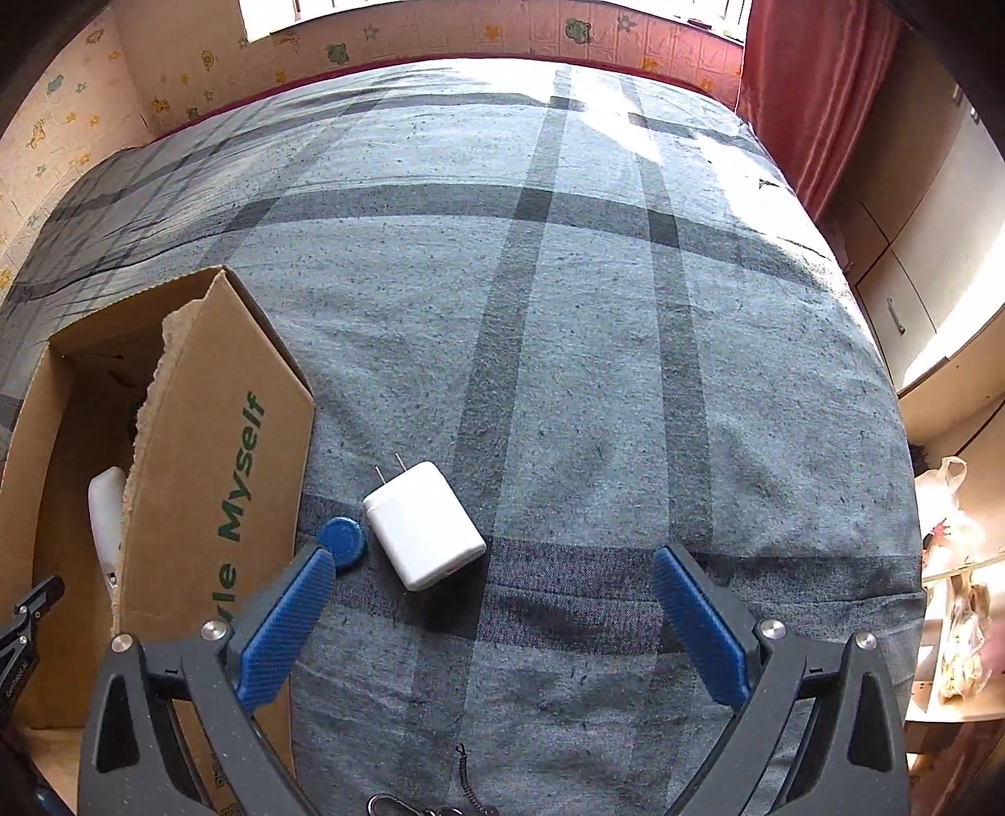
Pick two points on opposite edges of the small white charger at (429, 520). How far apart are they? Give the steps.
True size: about 4.2 cm
Edges: (383, 548), (460, 502)
Apparent size = sqrt((460 - 383)^2 + (548 - 502)^2) = 90 px
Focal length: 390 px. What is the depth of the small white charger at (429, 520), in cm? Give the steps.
Distance from the camera = focal length * true size / apparent size = 390 * 4.2 / 90 = 18.2 cm
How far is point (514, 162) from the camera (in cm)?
32.3
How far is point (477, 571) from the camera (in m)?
0.18
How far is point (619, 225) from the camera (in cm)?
28.1
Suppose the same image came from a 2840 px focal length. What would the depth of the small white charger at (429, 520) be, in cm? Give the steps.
Distance from the camera = focal length * true size / apparent size = 2840 * 4.2 / 90 = 132.5 cm
